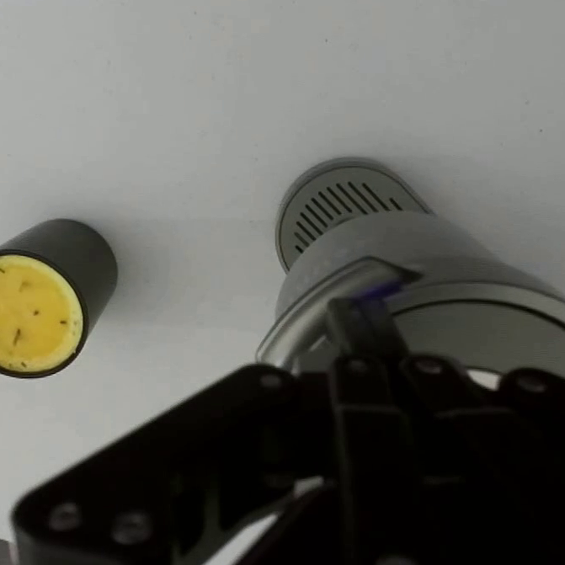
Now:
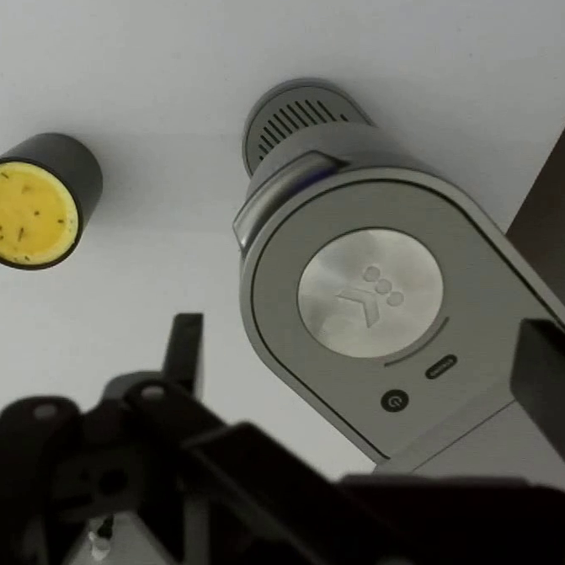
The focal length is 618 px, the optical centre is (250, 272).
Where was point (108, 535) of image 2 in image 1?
out of view
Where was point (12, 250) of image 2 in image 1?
[6, 355]
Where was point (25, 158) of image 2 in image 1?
[24, 251]
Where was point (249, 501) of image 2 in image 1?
on the gripper
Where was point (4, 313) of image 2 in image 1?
[5, 418]
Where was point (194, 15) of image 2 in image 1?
[222, 90]
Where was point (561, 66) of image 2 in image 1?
out of view
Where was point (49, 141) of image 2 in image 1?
[56, 229]
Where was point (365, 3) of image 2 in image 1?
[415, 74]
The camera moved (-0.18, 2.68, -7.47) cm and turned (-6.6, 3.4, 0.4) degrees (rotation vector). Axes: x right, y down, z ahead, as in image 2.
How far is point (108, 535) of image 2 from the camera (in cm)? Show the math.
Same point in image 1: out of view, so can't triangulate
Depth by eye ≈ 105.9 cm
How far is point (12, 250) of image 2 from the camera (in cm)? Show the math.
Same point in image 1: (6, 355)
Lens distortion: small
Without the rotation = (6, 355) rotated by (6.6, -3.4, -0.4) degrees = (-35, 286)
Parallax in x = -35 - 12 = -47 px
Pixels from centre = -35 - 250 = -285 px
Depth = (focal length · move right - pixels from centre · move ahead) / parallax = (618 · (-0.18) - (-285) · (-7.47)) / (-47) = (-111.24 - 2128.95) / (-47) = -2240.19 / (-47) = 47.7 cm
